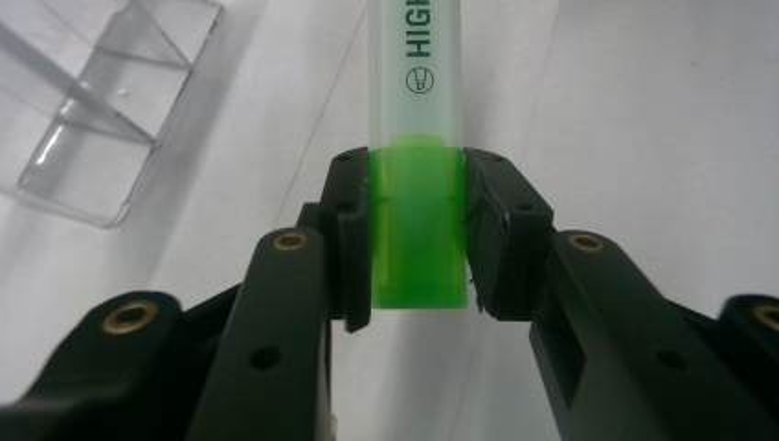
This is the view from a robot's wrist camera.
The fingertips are 2.3 inches off the tabletop.
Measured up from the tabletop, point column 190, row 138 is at 0.0 inches.
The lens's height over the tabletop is 6.3 inches.
